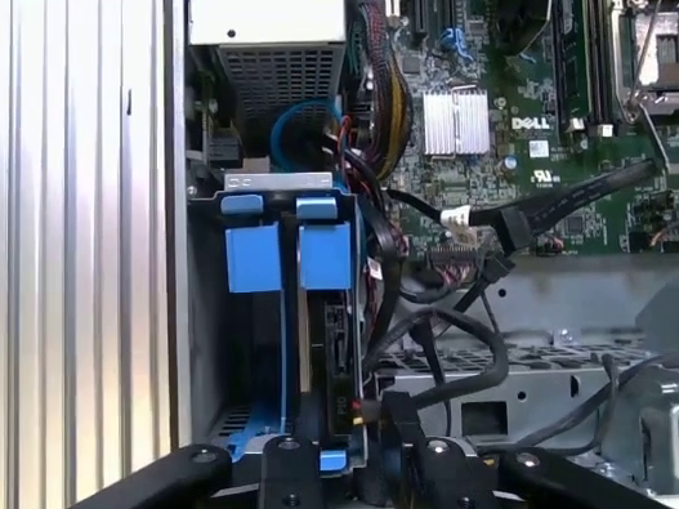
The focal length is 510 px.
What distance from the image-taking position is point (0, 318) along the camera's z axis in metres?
0.34

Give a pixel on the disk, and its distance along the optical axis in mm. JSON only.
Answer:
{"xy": [338, 330], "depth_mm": 210}

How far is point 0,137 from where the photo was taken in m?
0.34

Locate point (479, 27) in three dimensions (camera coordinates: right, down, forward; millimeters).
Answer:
(97, -157, 356)

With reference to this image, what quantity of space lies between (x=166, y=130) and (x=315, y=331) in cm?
9.9

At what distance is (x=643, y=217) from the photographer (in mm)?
361

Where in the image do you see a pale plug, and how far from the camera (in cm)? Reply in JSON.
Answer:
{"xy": [456, 215], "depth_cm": 22.5}

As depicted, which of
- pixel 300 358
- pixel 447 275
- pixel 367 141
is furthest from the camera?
pixel 447 275

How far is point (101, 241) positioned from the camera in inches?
13.69

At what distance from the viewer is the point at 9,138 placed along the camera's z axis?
34.5 centimetres

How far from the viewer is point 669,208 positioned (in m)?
0.35

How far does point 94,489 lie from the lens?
1.110 ft

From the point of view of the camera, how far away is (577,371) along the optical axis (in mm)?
270

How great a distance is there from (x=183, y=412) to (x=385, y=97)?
7.32 inches

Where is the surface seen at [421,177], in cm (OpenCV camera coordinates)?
(5.5, -5.2, 34.8)

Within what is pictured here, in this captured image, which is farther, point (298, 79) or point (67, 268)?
point (67, 268)

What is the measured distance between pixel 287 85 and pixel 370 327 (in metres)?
0.13

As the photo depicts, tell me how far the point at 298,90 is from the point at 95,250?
196mm

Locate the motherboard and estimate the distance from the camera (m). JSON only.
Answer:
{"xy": [505, 179], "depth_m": 0.353}
